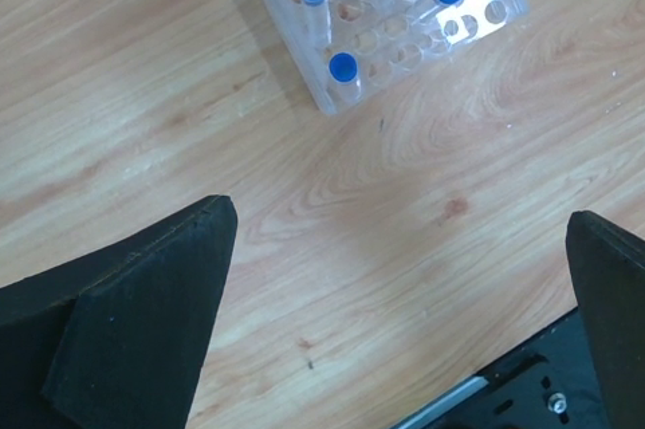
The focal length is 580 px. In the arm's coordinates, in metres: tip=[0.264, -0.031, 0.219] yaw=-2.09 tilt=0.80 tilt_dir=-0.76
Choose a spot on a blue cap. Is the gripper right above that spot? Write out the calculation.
Blue cap: pixel (345, 65)
Spot straight below the gripper: (318, 134)
Error right in the picture ~ 0.004 m
Error up in the picture ~ 0.040 m
Picture right, in the arm's axes = (cos(yaw), sin(yaw)) = (cos(-2.09), sin(-2.09)) = (-0.496, -0.868)
Picture up, in the arm's axes = (-sin(yaw), cos(yaw)) = (0.868, -0.496)
Move = error right * picture right + error up * picture up = 0.004 * (-0.496, -0.868) + 0.040 * (0.868, -0.496) = (0.033, -0.023) m
Target = tip + move = (0.264, -0.031) + (0.033, -0.023) = (0.297, -0.054) m
Length of the move = sqrt(0.033**2 + (-0.023)**2) = 0.040 m
Lined up (within 0.02 m)? 0.040 >= 0.02, so no
